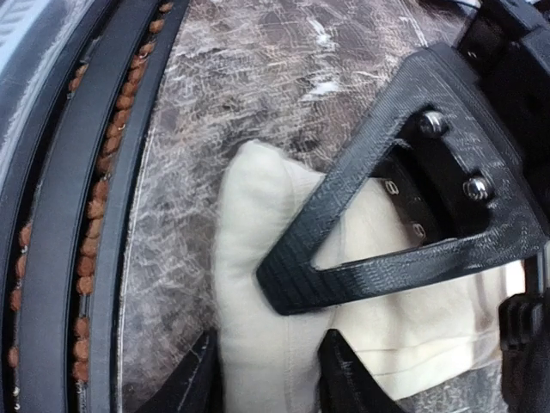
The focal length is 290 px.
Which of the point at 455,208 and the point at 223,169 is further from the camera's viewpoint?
the point at 223,169

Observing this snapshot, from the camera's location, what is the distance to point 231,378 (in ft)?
0.249

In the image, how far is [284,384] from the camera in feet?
0.242

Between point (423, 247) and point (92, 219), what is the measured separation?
11.3cm

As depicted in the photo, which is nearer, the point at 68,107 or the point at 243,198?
the point at 243,198

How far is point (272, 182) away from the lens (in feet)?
0.280

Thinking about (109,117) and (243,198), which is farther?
(109,117)

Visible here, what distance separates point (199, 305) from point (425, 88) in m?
0.099

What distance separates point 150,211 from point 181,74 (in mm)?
67

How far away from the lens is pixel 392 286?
2.66 inches

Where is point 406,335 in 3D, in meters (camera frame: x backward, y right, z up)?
(-0.110, 0.061, -0.057)

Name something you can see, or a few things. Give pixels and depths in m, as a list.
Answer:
- underwear [250, 345]: 0.076 m

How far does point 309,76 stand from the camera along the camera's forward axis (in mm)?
147

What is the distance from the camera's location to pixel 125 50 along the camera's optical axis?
0.397ft

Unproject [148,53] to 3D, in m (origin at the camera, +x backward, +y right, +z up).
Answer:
(-0.127, -0.060, 0.077)

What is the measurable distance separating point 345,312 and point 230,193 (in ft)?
0.205

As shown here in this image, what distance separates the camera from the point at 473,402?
119mm

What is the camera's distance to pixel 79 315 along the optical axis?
0.291ft
